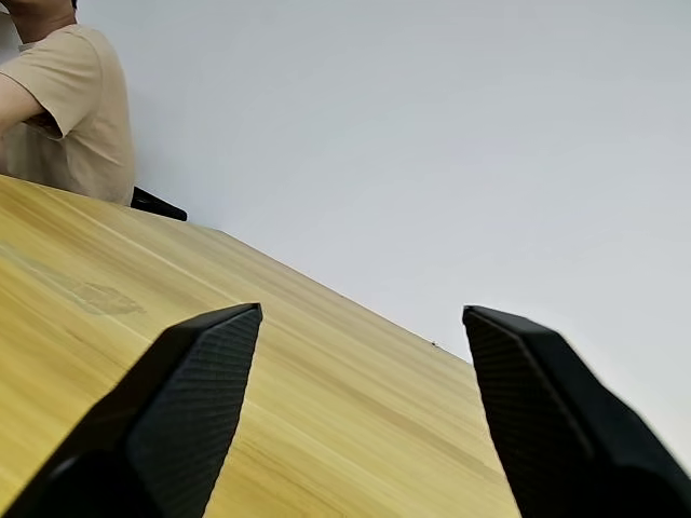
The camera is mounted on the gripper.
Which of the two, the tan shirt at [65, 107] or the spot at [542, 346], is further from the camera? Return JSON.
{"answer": "tan shirt at [65, 107]"}

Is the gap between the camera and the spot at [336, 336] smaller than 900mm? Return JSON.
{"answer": true}

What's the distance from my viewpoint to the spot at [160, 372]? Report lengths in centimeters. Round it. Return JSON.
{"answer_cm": 6}

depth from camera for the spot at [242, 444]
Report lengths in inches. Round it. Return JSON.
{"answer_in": 9}

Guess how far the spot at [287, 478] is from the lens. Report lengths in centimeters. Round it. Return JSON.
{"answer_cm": 21}

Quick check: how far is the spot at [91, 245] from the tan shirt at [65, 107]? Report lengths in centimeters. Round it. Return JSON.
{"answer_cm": 40}

